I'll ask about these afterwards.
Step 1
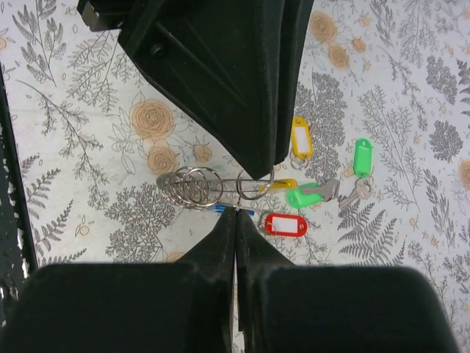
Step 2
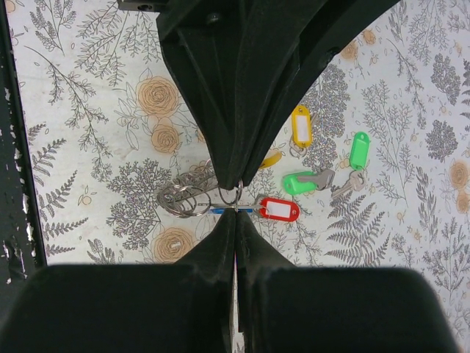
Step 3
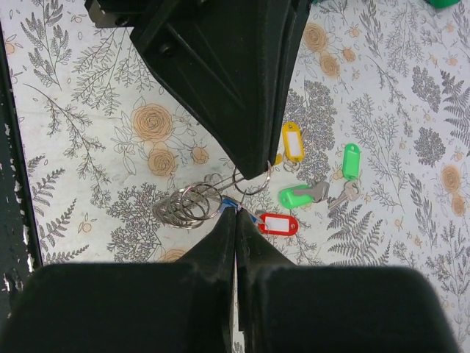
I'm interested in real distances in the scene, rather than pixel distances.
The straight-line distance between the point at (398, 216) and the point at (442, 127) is 16.7 centimeters.
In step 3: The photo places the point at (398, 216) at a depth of 37.6 centimeters.
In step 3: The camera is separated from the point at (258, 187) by 31.5 centimeters.
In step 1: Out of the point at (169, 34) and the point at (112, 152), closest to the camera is the point at (169, 34).
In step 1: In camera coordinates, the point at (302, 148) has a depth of 31.1 centimeters.
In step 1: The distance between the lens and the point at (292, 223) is 29.9 centimeters.
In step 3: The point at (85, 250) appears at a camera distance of 25.3 centimeters.
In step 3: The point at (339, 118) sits 36.3 centimeters from the camera.
